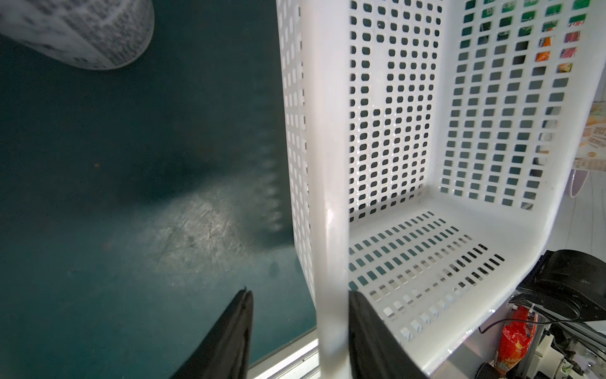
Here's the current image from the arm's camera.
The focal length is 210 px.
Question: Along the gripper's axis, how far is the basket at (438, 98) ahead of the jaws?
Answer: Roughly 180 mm.

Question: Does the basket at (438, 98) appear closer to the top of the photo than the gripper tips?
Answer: Yes.

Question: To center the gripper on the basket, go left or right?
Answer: For the basket, it's right.

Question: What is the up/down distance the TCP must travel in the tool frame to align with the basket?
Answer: Approximately 63 mm up.

